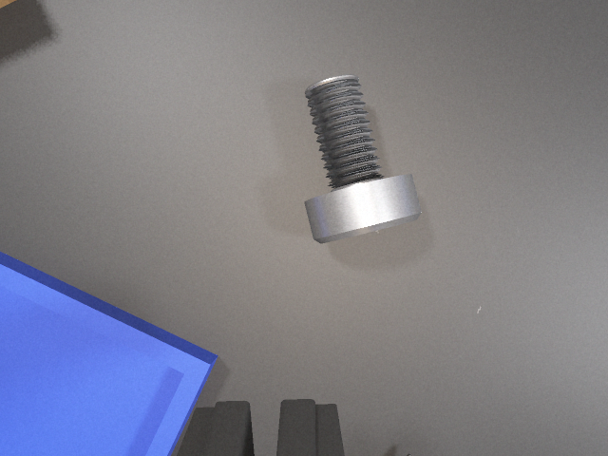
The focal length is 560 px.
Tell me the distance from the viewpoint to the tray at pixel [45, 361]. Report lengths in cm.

Somewhere near 16.9 centimeters.

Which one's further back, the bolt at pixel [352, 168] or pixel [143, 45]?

My answer is pixel [143, 45].

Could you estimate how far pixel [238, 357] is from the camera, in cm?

About 16.9 centimeters.

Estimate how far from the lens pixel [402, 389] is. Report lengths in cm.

Roughly 16.7 centimeters.

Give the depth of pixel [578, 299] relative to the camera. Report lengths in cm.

16.5 centimeters or so.

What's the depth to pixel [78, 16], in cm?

Close to 17.2 centimeters.

